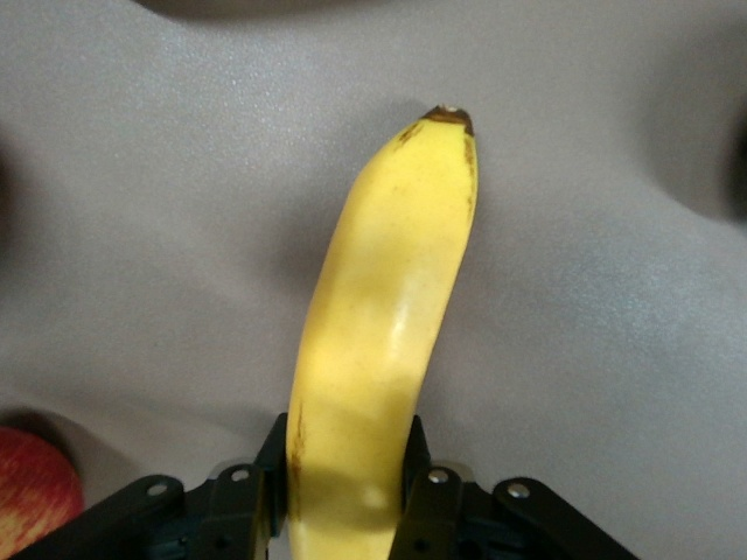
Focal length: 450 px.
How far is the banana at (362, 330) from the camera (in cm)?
12.6
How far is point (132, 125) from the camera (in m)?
0.14
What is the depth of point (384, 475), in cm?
12.6
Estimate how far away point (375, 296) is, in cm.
11.9
